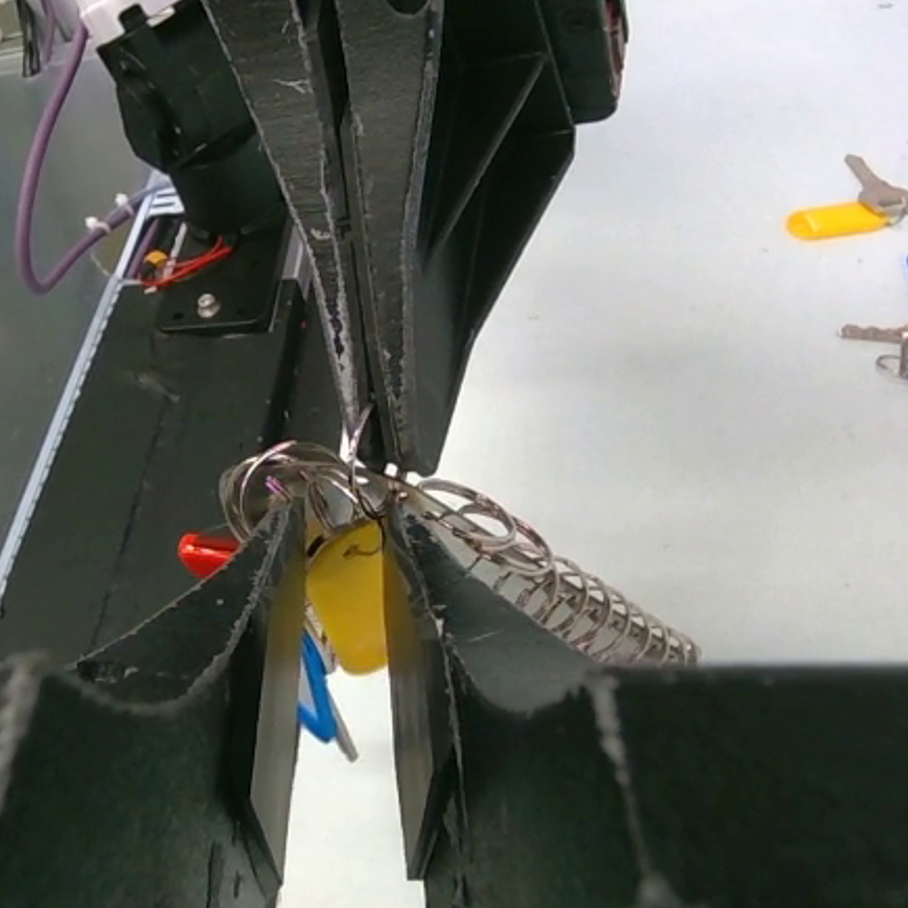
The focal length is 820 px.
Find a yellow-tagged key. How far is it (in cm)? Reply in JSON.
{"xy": [347, 566], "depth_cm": 15.7}
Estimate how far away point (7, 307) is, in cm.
54.3
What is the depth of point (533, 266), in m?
0.452
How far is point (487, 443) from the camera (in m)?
0.390
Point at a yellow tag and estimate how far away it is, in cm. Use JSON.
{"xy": [844, 220], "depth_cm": 41.9}
